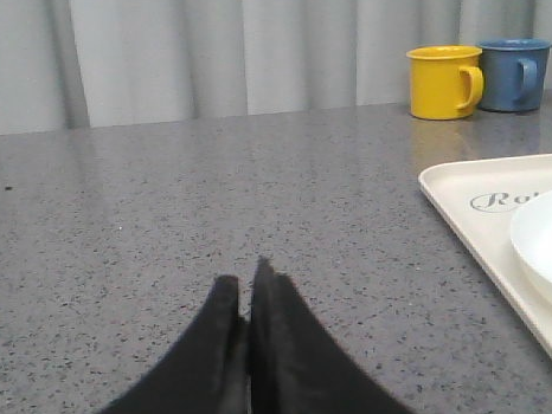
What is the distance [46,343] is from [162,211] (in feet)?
0.551

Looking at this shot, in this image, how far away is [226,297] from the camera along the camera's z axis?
11.0 cm

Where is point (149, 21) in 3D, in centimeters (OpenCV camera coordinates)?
(-14.7, -21.6, 66.6)

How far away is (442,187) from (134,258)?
229 mm

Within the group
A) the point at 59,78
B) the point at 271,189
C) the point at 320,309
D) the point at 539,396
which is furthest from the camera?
the point at 59,78

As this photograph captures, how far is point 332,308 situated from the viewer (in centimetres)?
30.0

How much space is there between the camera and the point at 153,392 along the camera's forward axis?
75mm

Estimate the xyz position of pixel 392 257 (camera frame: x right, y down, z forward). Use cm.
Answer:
(6.9, 2.9, 34.6)

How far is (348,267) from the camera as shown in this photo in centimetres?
33.8

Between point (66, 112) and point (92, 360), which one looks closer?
point (92, 360)

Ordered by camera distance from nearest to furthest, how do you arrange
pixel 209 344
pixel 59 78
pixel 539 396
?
1. pixel 209 344
2. pixel 539 396
3. pixel 59 78

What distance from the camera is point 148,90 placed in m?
0.699

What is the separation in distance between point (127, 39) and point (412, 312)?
0.516 metres

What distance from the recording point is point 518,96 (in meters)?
0.620

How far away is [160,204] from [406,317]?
23.6 centimetres

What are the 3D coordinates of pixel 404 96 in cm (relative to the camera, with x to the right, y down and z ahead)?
(15.9, -13.8, 72.4)

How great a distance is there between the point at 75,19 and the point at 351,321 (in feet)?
1.751

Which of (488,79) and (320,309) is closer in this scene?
(320,309)

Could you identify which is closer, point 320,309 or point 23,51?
point 320,309

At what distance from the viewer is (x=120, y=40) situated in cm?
67.3

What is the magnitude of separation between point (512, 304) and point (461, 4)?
507 mm

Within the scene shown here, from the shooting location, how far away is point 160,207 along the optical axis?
0.449 meters

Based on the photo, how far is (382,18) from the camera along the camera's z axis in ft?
2.228
